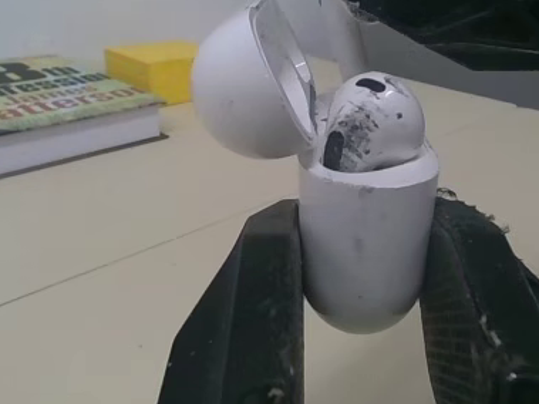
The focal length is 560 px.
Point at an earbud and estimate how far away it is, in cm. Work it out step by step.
Position in the image: (374, 124)
Edges: (327, 121), (424, 121)
Size in the image = 424 - 327 = 97 px
Physical size ≈ 1.4 cm
Distance from the camera = focal length * physical size / size in the image = 560 * 1.4 / 97 = 8.1 cm
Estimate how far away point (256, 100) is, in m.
0.070
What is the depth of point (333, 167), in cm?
7.6
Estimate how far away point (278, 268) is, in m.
0.071
